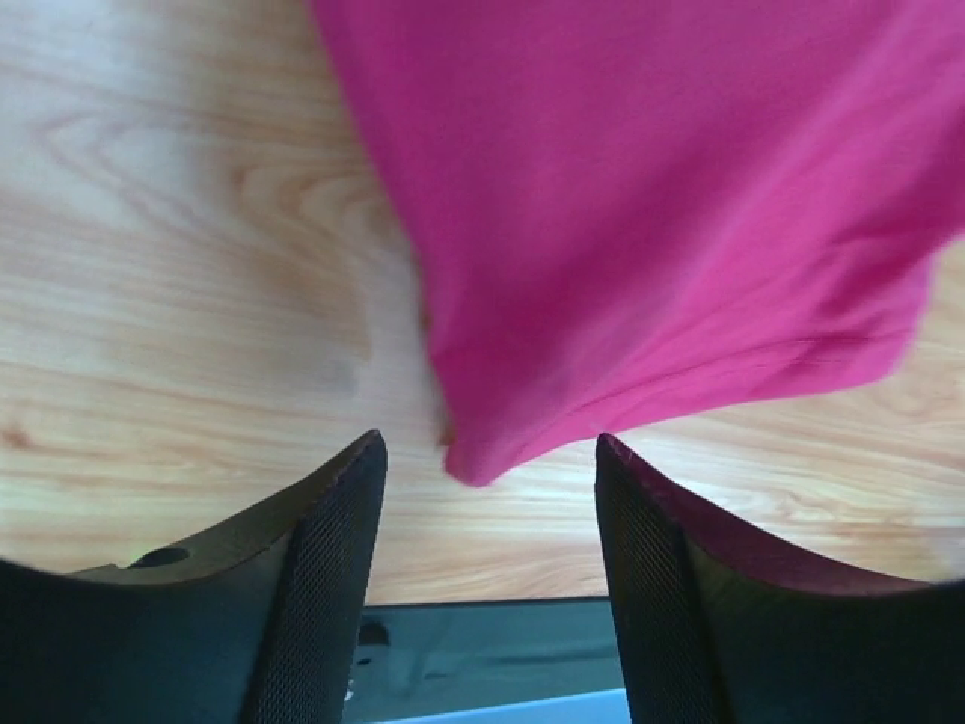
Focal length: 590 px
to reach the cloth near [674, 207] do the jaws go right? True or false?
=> True
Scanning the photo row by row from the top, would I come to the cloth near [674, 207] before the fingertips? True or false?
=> True
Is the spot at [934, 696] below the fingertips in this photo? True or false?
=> True
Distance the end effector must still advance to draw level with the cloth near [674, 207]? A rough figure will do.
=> 4 cm
